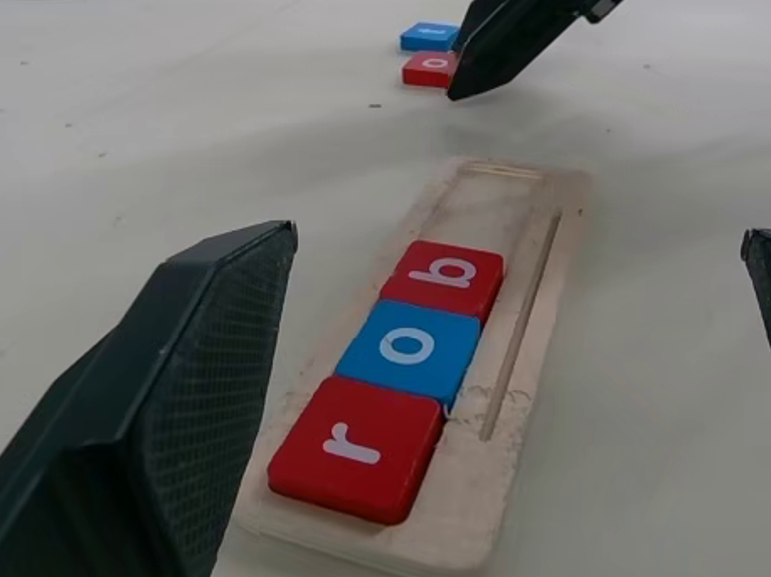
For a 1.5 cm opening, is the blue block at column 416, row 350 narrow enough? True or false?
false
What's the z-distance of the blue block at column 416, row 350 from the camera? Round it.
19 cm
